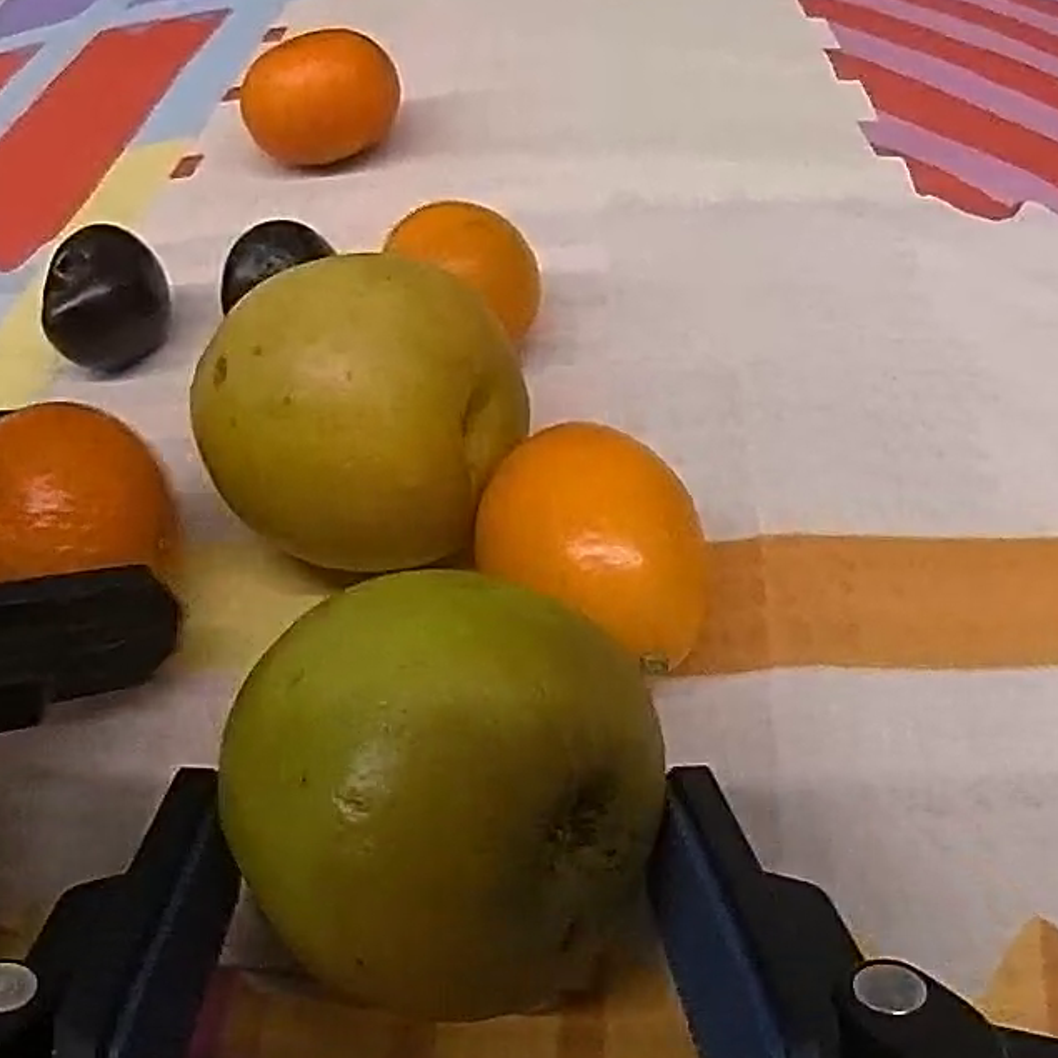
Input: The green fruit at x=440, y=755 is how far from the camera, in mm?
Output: 89 mm
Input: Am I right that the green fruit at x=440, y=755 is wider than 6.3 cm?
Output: no
